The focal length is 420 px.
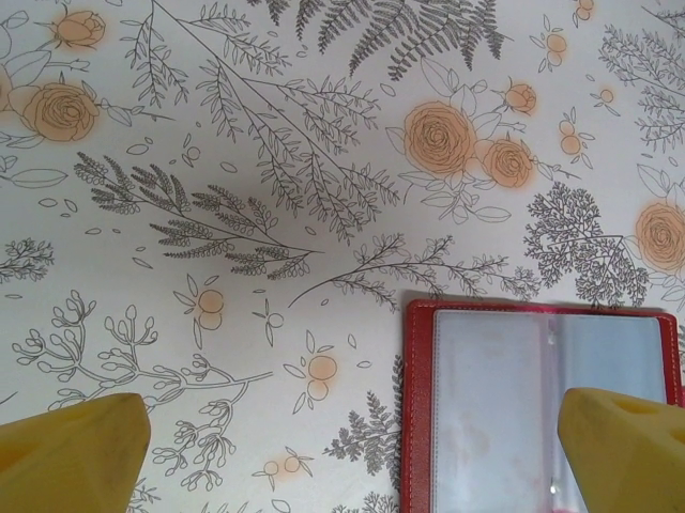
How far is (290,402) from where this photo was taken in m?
0.186

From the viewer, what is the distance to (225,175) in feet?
0.626

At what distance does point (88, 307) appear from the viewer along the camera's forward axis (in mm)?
173

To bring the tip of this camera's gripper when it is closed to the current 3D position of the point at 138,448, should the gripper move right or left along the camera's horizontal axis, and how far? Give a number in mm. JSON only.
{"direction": "left", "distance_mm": 48}

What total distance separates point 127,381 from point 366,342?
0.104 metres

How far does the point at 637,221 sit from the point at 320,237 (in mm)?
184

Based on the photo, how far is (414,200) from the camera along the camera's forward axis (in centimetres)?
20.9

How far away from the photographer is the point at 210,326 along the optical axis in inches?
7.16

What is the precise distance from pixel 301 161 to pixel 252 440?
0.421 feet

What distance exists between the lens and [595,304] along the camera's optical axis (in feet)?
0.739

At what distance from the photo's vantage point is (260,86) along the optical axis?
0.654 ft

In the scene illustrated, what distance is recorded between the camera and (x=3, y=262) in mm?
168

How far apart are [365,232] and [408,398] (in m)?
0.080

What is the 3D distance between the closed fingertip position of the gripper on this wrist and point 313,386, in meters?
0.099

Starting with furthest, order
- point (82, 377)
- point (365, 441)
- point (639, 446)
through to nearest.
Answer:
point (365, 441) → point (82, 377) → point (639, 446)

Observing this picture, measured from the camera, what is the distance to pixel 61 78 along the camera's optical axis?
0.592 feet

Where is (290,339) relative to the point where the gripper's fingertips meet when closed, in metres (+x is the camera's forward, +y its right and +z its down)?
(0.095, -0.027, 0.003)

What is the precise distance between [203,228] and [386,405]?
11.7 cm

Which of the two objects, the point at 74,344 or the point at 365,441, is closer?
the point at 74,344

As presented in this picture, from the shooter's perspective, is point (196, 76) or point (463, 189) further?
point (463, 189)

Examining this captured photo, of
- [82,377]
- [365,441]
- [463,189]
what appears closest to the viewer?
[82,377]

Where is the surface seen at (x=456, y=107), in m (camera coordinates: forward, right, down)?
(0.221, 0.059, -0.080)

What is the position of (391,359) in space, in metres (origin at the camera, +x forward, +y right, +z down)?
(0.197, 0.021, 0.049)

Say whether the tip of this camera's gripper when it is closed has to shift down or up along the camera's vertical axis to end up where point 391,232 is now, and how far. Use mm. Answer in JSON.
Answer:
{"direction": "up", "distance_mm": 46}

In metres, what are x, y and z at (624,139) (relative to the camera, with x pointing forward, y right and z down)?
(0.242, 0.163, -0.069)

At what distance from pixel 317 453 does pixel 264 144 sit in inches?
5.66

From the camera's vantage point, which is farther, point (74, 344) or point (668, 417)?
point (74, 344)
